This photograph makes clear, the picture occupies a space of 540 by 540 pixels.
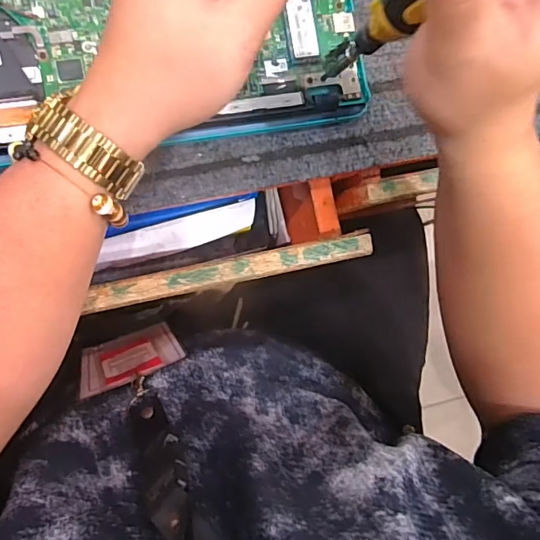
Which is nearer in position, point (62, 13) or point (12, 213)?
point (12, 213)

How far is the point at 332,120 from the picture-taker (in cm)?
33.7

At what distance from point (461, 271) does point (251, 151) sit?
159 mm

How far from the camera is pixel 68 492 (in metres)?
0.264

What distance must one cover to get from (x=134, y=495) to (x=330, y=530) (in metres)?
0.124

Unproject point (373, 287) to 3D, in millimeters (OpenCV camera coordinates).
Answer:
(108, 19, 530)

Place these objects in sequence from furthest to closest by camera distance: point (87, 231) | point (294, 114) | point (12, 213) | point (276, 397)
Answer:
point (276, 397), point (294, 114), point (87, 231), point (12, 213)

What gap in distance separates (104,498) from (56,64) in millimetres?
271

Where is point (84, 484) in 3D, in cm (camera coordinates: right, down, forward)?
(-11.6, 13.2, 27.7)

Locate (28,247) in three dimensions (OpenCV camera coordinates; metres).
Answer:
(-0.118, -0.011, 0.213)

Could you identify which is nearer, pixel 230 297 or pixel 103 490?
pixel 103 490

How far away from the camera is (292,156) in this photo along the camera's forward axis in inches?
13.23

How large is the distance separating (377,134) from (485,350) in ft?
0.551

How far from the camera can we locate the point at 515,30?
208 millimetres

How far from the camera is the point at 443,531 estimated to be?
0.867ft

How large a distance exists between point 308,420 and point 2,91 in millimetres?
302

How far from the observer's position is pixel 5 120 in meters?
0.272

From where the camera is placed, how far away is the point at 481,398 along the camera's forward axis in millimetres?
367

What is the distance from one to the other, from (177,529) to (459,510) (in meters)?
0.159

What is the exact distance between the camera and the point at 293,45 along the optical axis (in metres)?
0.323

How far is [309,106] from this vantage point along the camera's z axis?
32.5 centimetres

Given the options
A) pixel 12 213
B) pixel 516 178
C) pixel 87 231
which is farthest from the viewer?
pixel 516 178

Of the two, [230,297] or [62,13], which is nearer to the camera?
[62,13]
